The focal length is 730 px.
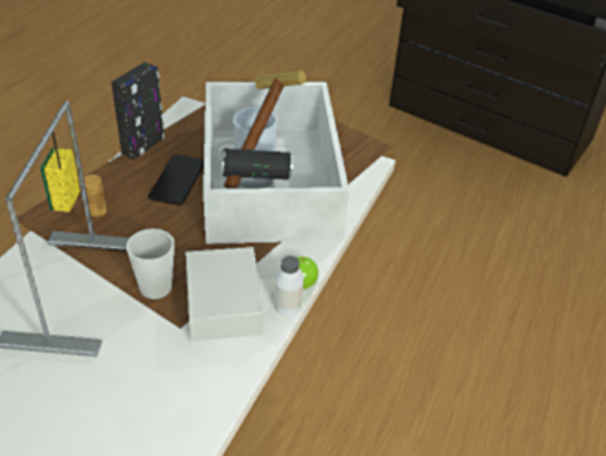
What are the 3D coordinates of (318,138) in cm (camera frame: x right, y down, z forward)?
(3.5, -20.2, 163.4)

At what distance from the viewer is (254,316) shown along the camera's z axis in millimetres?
1172

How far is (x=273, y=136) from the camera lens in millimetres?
1506

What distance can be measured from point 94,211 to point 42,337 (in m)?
0.307

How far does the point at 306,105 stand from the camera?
1613 mm

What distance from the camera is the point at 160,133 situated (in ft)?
5.215

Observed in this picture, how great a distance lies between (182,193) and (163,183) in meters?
0.053

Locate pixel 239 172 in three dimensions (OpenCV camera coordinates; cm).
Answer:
(-11.7, -10.3, 134.5)

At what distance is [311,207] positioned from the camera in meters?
1.327

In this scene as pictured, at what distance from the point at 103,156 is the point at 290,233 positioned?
1.465 m

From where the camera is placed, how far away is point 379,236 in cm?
237.9

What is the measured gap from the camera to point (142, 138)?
1.540 metres

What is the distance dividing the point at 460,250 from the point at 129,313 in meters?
1.381

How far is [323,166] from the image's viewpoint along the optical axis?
5.105 feet

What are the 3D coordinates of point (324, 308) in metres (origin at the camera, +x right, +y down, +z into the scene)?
(0.063, 0.236, 2.133)

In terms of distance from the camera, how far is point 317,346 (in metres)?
2.028

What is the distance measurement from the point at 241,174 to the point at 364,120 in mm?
1619
